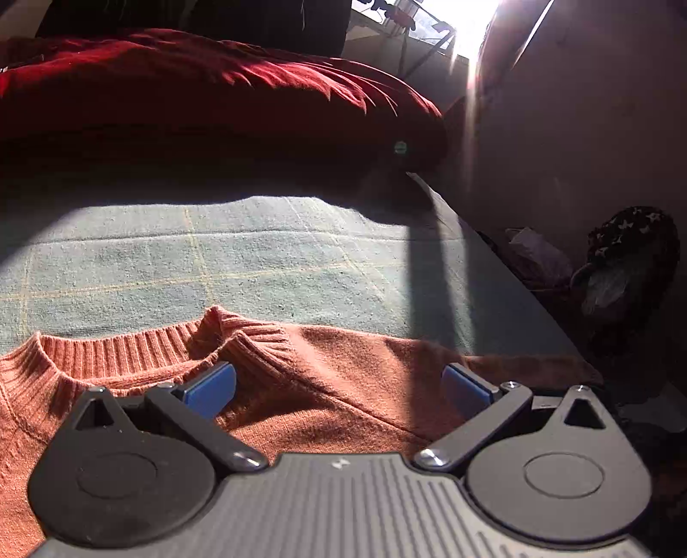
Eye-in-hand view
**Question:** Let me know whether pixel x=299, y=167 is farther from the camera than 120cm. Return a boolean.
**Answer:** false

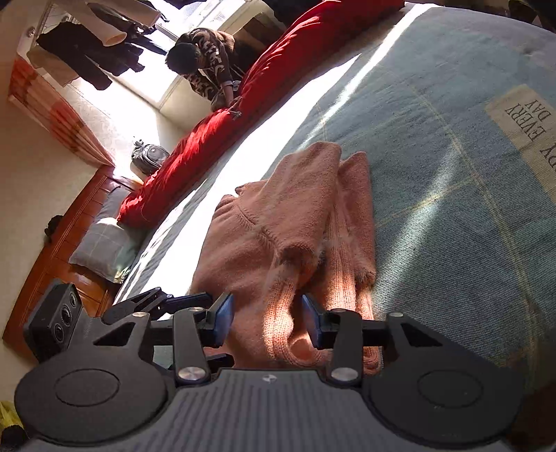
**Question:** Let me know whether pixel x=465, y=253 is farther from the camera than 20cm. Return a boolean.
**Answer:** false

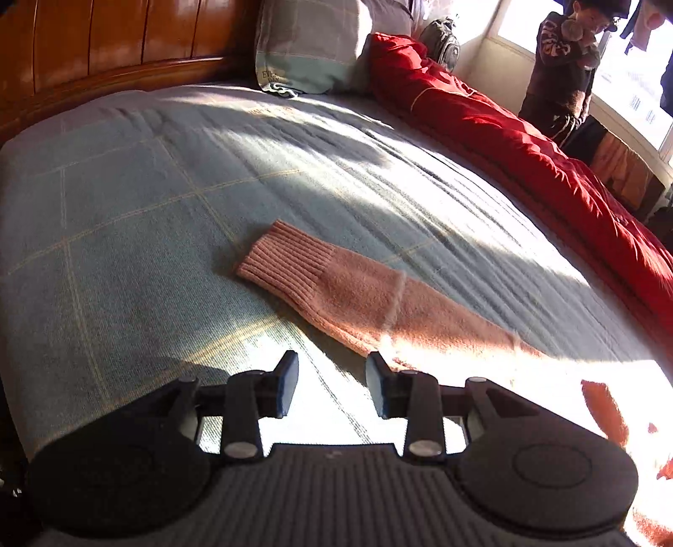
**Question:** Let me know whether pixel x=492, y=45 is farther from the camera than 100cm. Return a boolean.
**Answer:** true

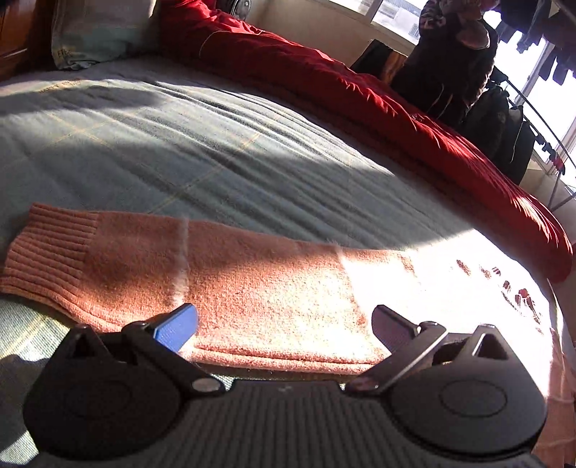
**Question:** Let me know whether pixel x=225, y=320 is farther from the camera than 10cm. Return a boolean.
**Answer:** true

